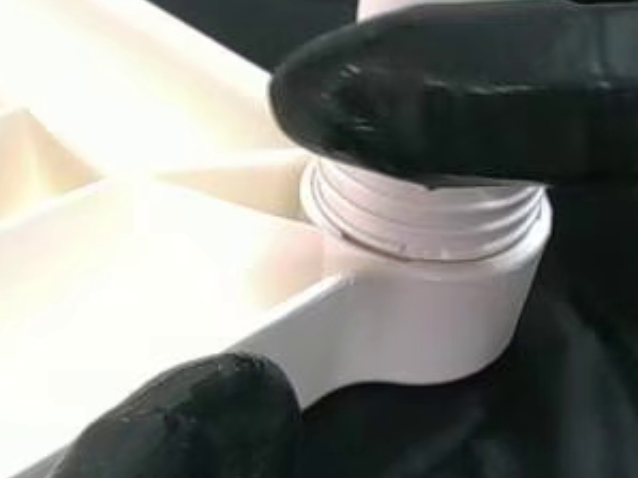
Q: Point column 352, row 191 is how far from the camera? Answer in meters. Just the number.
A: 0.152
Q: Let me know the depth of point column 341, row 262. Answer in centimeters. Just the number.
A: 15.6
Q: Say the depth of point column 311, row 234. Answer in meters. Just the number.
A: 0.162
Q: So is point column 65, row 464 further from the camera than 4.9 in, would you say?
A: no
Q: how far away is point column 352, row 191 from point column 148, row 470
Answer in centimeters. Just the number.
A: 8.6
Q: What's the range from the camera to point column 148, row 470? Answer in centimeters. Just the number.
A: 7.3
